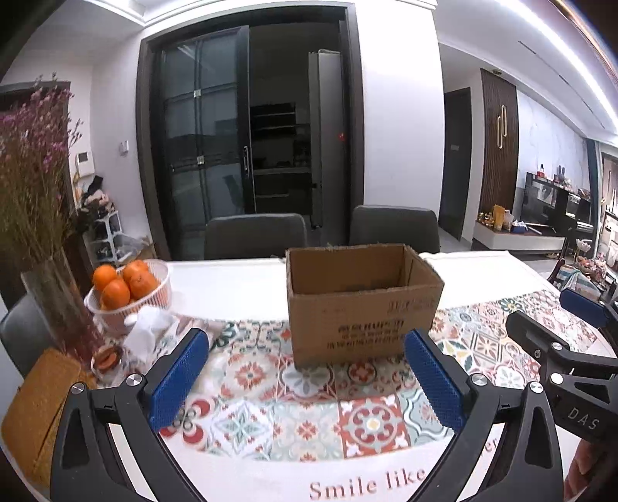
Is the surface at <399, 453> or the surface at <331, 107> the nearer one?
The nearer one is the surface at <399, 453>.
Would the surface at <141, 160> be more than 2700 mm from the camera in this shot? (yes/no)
no
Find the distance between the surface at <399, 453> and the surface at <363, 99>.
That's roughly 1587 mm.
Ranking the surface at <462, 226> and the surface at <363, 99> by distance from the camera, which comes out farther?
The surface at <462, 226> is further.
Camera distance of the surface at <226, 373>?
Somewhere near 355 mm.
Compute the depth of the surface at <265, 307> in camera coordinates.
Around 523 mm.
